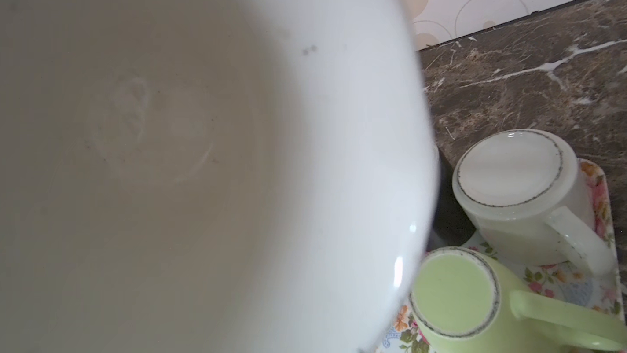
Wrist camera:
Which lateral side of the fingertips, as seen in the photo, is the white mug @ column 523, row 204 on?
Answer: Right.
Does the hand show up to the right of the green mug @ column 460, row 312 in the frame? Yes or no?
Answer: No.
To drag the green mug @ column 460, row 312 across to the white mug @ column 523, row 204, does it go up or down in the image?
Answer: Up.
